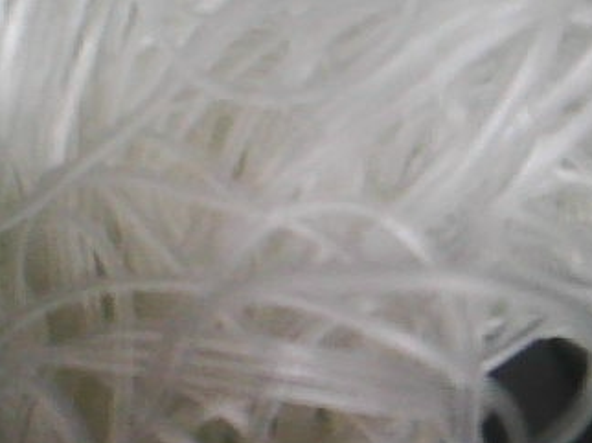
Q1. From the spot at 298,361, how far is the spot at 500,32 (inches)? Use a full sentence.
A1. The spot at 298,361 and the spot at 500,32 are 2.1 in apart.

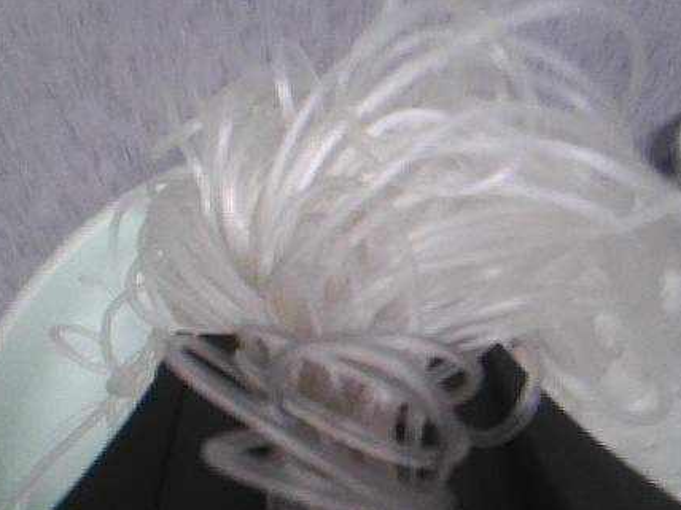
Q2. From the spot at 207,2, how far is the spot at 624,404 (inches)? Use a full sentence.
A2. The spot at 207,2 and the spot at 624,404 are 8.5 in apart.

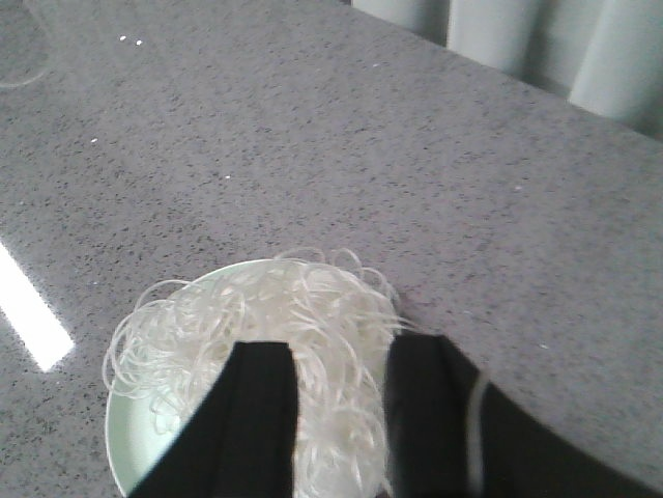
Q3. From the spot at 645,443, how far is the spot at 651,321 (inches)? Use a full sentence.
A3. The spot at 645,443 and the spot at 651,321 are 3.0 in apart.

